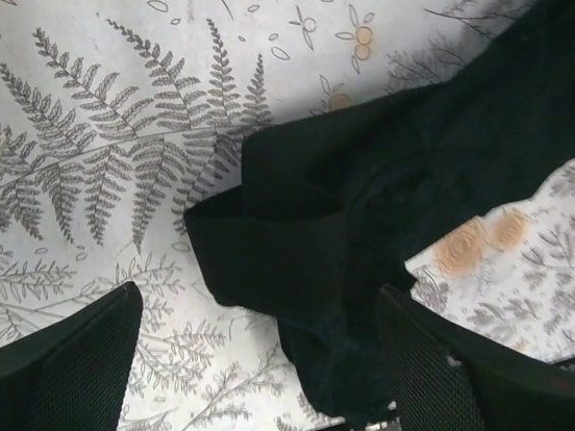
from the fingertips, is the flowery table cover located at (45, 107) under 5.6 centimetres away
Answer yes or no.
no
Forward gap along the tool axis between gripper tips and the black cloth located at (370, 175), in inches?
Still 3.1 inches.
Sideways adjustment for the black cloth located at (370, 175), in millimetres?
Around 51 millimetres to the right.
